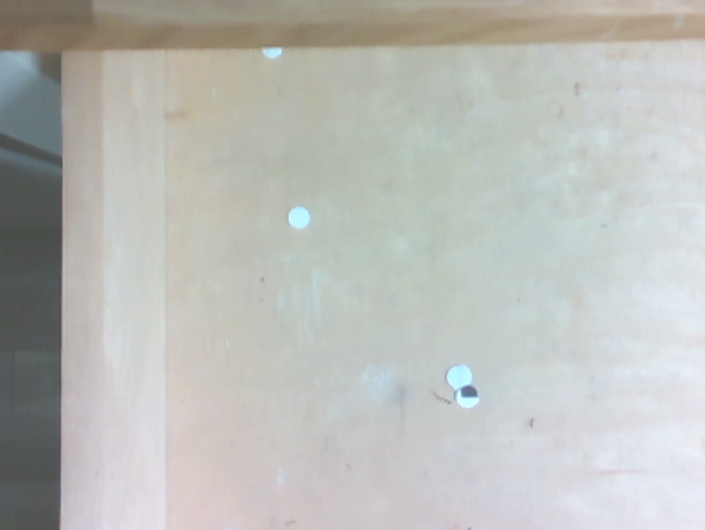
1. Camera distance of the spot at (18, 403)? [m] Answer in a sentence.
Seen from the camera, the spot at (18, 403) lies at a depth of 1.263m.
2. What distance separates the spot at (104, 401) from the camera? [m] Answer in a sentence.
The estimated depth of the spot at (104, 401) from the camera is 0.329m.
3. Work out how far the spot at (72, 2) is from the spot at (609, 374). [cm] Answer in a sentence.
Measured point to point, the spot at (72, 2) and the spot at (609, 374) are 25.4cm apart.
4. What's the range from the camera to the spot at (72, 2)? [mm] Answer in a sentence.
The range from the camera to the spot at (72, 2) is 218mm.
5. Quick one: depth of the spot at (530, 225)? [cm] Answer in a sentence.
Seen from the camera, the spot at (530, 225) lies at a depth of 40.1cm.
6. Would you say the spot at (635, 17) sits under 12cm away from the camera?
no
